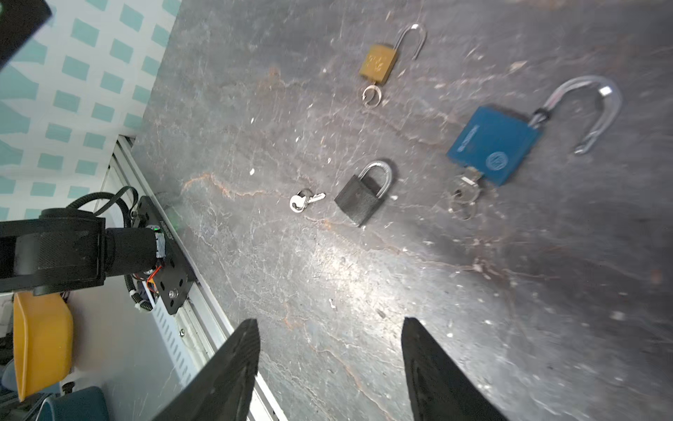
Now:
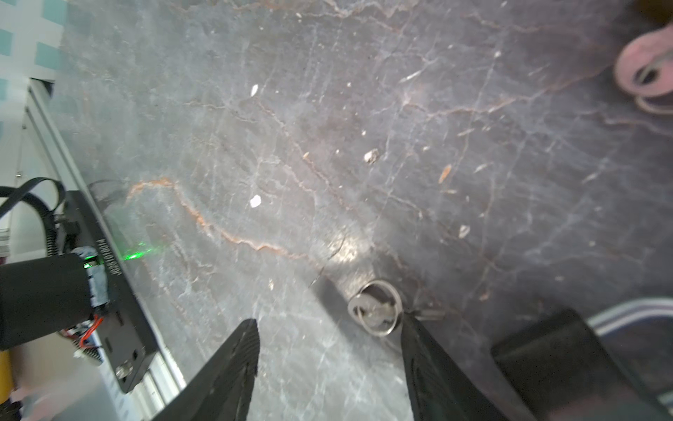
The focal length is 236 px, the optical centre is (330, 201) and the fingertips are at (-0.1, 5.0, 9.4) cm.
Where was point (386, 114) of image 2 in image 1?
[302, 121]
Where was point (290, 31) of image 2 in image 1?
[267, 94]
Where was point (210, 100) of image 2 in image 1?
[231, 128]
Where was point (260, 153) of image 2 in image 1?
[254, 148]
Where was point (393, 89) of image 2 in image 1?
[305, 111]
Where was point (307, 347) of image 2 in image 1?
[275, 235]
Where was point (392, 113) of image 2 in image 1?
[304, 120]
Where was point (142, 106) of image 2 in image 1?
[194, 138]
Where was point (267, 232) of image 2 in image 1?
[257, 185]
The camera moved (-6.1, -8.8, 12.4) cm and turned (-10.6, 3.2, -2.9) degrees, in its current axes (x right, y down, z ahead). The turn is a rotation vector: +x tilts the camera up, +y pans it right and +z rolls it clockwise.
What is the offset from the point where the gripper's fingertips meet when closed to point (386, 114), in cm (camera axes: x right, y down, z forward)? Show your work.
Same point in image 1: (302, 121)
Lens distortion: small
Without the rotation = (302, 121) rotated by (10.6, -3.2, 2.9) degrees = (291, 66)
Disparity in x = 291 - 386 = -95 px
Pixels from centre = 291 - 330 = -39 px
Depth = (focal length * move right - pixels from centre * move ahead) / disparity = (236 * (-6.1) - (-39) * 12.4) / (-95) = (-1439.6 - (-483.6)) / (-95) = -956 / (-95) = 10.1 cm
Right of the camera ~ 2.4 cm
Down from the camera ~ -3.5 cm
Offset = (right, down, depth) - fingertips = (2.4, -3.5, 10.1) - (-0.1, 5.0, 9.4) = (2.5, -8.5, 0.7) cm
Would closing now pinch that exact spot? no
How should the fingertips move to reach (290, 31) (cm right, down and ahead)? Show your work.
Same point in image 1: (267, 94)
Lens distortion: small
Without the rotation = (267, 94) rotated by (10.6, -3.2, 2.9) degrees = (252, 29)
Disparity in x = 252 - 290 = -38 px
Pixels from centre = 252 - 330 = -78 px
Depth = (focal length * move right - pixels from centre * move ahead) / disparity = (236 * (-6.1) - (-78) * 12.4) / (-38) = (-1439.6 - (-967.2)) / (-38) = -472.4 / (-38) = 12.4 cm
Right of the camera ~ -2.1 cm
Down from the camera ~ -8.4 cm
Offset = (right, down, depth) - fingertips = (-2.1, -8.4, 12.4) - (-0.1, 5.0, 9.4) = (-2.0, -13.4, 3.0) cm
Would closing now pinch that exact spot? no
